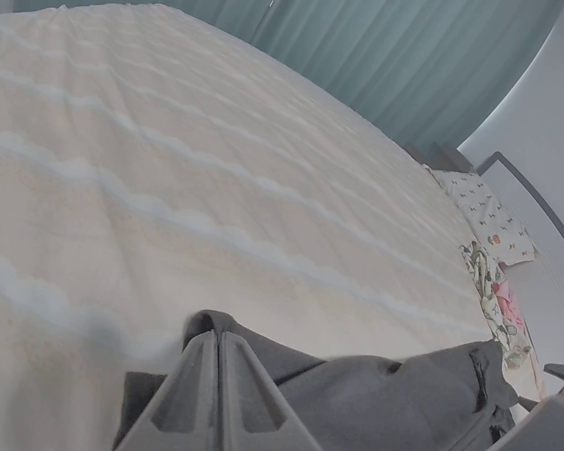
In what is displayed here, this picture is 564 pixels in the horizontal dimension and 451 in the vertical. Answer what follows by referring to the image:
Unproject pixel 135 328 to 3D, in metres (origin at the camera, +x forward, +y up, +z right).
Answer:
(0.088, -0.047, -0.061)

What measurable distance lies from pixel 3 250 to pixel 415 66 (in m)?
1.83

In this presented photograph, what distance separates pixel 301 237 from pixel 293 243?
0.01 m

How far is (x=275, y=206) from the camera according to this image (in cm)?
20.8

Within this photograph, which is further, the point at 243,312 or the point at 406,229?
the point at 406,229

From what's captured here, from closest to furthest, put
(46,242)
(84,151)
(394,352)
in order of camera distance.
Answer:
(46,242), (84,151), (394,352)

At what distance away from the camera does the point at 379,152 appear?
72.5 centimetres

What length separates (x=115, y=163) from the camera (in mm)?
131

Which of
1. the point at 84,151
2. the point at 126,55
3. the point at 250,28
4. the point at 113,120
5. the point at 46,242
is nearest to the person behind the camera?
the point at 46,242

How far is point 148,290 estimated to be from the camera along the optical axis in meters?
0.10

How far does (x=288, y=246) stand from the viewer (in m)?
0.19

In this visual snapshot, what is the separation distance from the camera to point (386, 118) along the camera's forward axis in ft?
5.06

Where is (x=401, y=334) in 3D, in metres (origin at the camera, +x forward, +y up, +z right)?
(0.217, -0.102, 0.117)

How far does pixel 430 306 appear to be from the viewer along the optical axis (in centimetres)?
29.6

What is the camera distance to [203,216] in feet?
0.50

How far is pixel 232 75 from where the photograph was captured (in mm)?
401

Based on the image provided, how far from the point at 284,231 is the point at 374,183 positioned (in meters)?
0.32

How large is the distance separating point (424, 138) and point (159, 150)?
2014 millimetres

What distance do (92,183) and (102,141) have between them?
0.152 ft

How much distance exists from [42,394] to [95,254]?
0.221 ft

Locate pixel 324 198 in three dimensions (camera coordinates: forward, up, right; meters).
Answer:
(0.275, 0.029, 0.048)

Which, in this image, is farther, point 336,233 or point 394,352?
point 336,233

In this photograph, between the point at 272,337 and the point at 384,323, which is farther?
the point at 384,323
